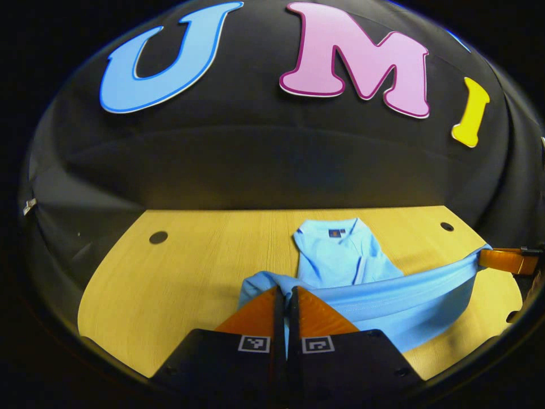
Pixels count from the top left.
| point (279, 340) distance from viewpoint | 67 mm |
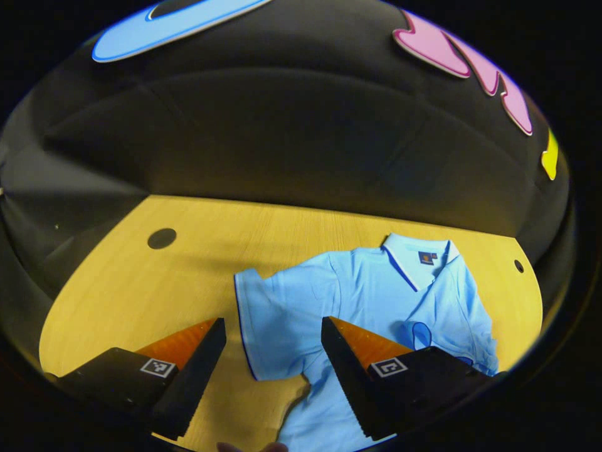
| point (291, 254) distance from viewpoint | 280 mm |
